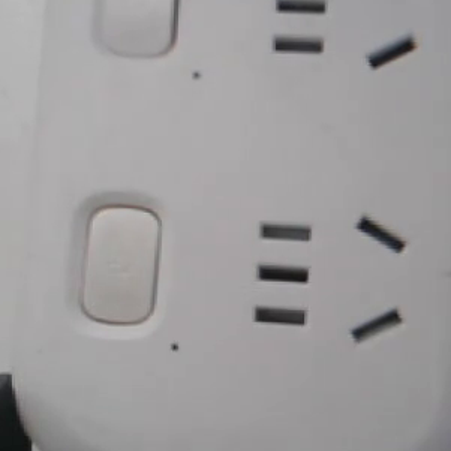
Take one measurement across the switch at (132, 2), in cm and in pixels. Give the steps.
Real size ≈ 1.2 cm
Opposite edges: (101, 0), (176, 5)
Size in pixels = sqrt((176 - 101)^2 + (5 - 0)^2) = 75 px
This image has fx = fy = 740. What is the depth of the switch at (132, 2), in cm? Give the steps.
Depth = focal length * real size / size in pixels = 740 * 1.2 / 75 = 11.8 cm
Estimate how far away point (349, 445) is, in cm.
10.7
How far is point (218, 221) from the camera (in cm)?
11.2
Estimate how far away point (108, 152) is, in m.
0.115
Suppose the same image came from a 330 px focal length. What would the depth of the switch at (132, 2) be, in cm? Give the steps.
Depth = focal length * real size / size in pixels = 330 * 1.2 / 75 = 5.3 cm
